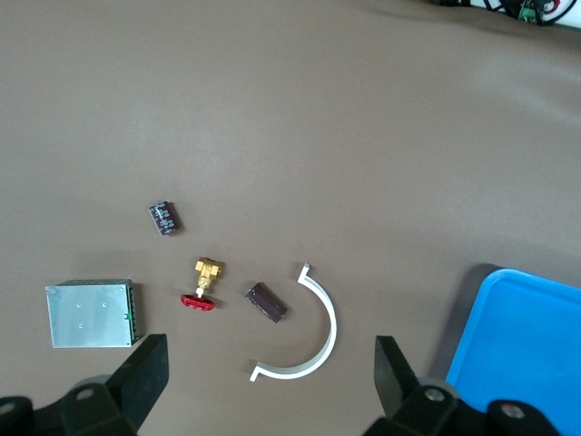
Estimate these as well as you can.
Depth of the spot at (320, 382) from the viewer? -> The camera is 21.7 in from the spot at (320, 382).
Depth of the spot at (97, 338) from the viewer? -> The camera is 21.0 in from the spot at (97, 338).
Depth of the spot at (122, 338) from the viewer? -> The camera is 20.9 in from the spot at (122, 338).
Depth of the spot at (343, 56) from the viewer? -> The camera is 20.1 in from the spot at (343, 56).
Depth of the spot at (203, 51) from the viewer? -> The camera is 20.6 in from the spot at (203, 51).
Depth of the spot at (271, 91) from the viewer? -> The camera is 20.5 in from the spot at (271, 91).
